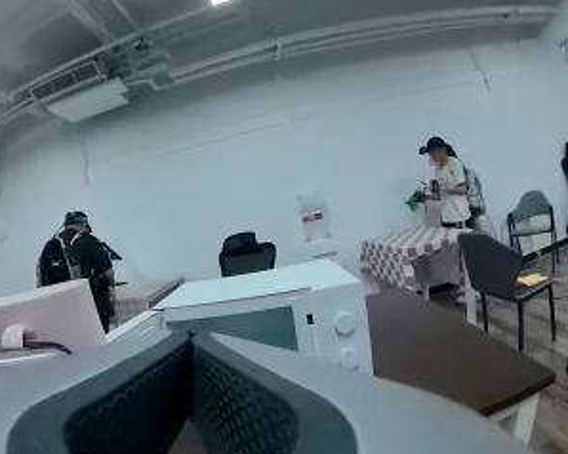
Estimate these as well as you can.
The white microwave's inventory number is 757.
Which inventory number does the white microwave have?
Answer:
The white microwave's inventory number is 757.
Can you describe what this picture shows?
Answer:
A tilted wide-angle view shows a gripper in front of a white microwave, with two people wearing caps and backpacks standing at tables in a white-walled room.
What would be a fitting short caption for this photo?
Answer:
Two people working in a white-walled room
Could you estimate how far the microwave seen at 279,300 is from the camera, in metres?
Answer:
0.59 m.
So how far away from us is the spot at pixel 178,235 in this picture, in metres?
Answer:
2.95 m.
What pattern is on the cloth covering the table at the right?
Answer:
Checkered
